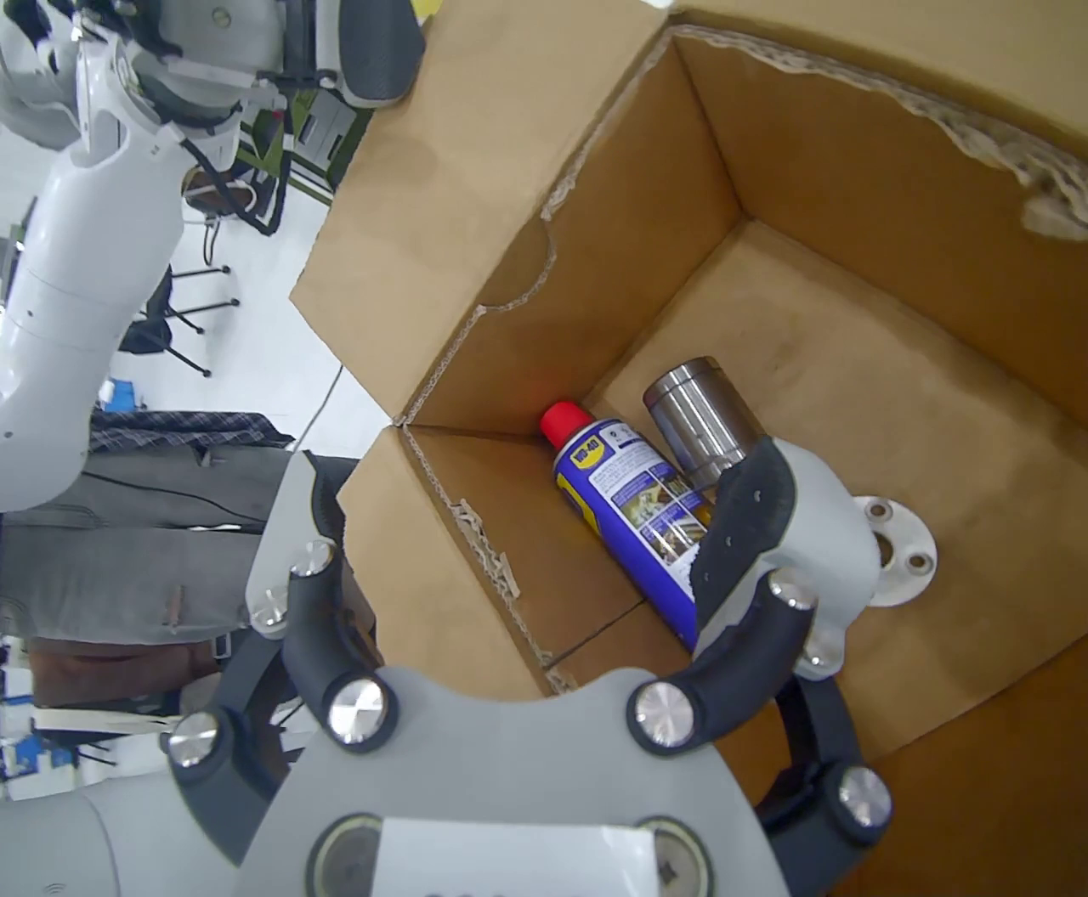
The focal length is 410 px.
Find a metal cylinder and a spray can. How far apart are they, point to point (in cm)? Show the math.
Metal cylinder: pixel (697, 409), depth: about 23.0 cm
Spray can: pixel (629, 493), depth: about 23.9 cm
Gap across the image: about 6.2 cm
Depth gap = 23.9 - 23.0 = 0.9 cm
Total distance = sqrt(gap across the image^2 + depth gap^2) = sqrt(6.2^2 + 0.9^2) = 6.3 cm
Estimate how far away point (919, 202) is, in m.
0.13
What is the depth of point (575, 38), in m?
0.16
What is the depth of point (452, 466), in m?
0.23
